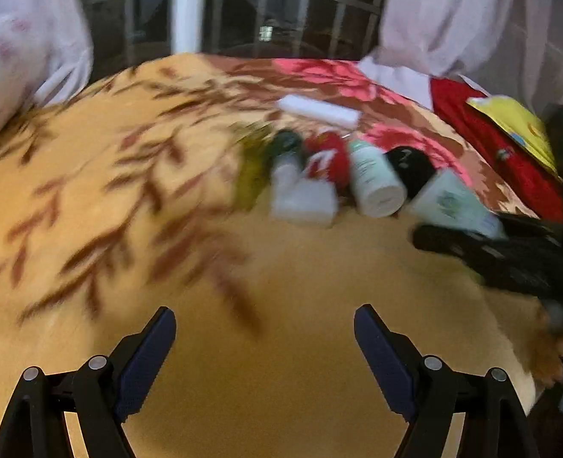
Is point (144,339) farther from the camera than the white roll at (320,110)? No.
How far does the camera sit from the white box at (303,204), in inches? 8 inches, roughly.
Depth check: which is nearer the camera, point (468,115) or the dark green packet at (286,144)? The dark green packet at (286,144) is in front.
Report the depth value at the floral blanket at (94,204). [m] Estimated at 0.18 meters.
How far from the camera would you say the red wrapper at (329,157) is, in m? Around 0.23 meters.
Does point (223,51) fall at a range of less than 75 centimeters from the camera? Yes.
